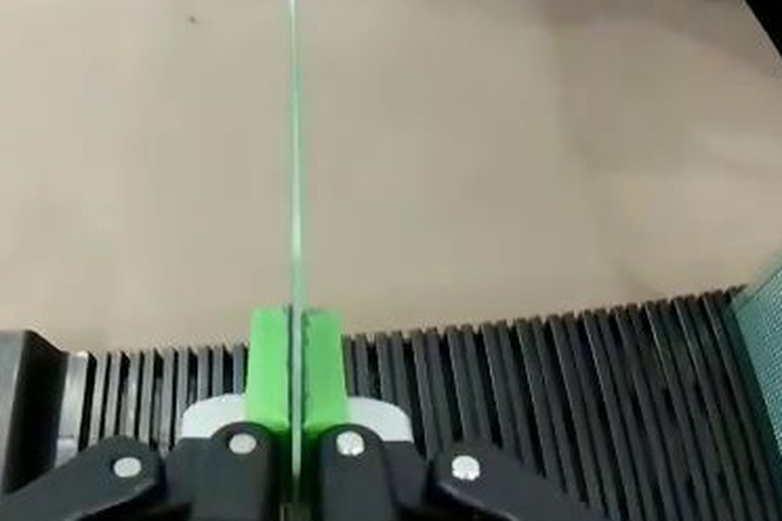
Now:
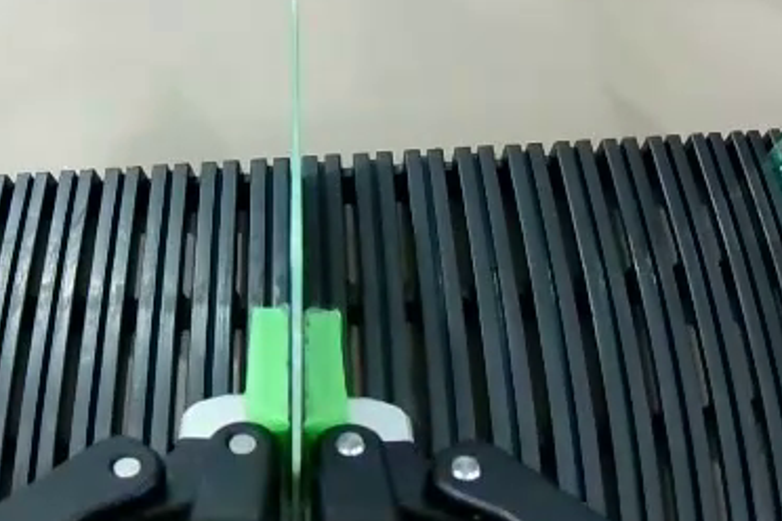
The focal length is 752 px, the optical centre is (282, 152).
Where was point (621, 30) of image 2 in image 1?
[622, 211]
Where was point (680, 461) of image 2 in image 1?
[672, 516]
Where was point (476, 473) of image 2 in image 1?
on the gripper
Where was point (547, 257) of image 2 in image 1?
[579, 390]
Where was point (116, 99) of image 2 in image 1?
[253, 280]
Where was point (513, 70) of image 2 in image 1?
[546, 249]
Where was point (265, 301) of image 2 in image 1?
hidden
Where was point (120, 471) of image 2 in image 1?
on the gripper
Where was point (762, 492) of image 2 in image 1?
out of view
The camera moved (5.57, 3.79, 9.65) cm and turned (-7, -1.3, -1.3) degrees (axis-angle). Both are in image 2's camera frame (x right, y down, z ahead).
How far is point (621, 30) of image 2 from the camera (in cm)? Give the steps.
In image 1: (622, 211)
Lens distortion: too large to triangulate
Depth by eye ≈ 27.4 cm
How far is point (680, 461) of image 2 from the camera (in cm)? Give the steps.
In image 1: (672, 516)
Lens distortion: too large to triangulate
Depth by eye ≈ 16.7 cm
